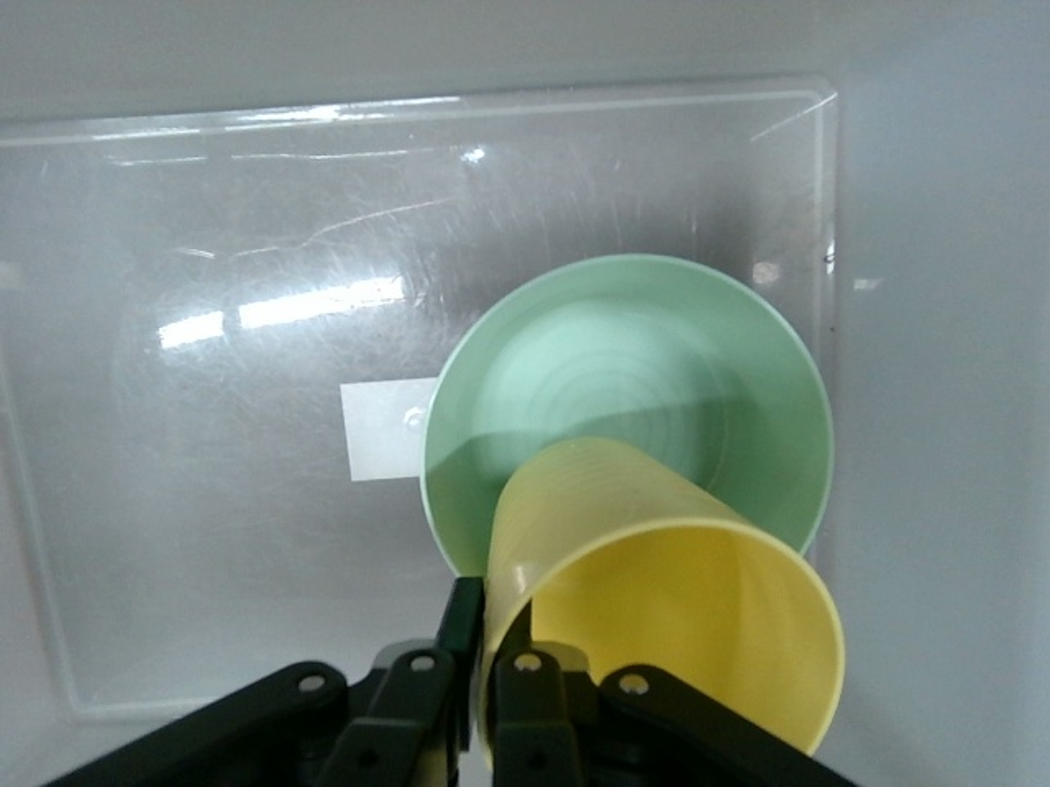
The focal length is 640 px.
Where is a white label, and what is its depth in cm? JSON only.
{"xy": [386, 430], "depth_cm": 23.1}
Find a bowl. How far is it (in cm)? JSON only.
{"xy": [639, 377], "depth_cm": 23.0}
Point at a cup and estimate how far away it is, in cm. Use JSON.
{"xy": [673, 609], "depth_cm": 19.7}
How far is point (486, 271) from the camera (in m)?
0.222
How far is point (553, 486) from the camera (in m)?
0.176
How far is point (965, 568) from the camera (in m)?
0.185
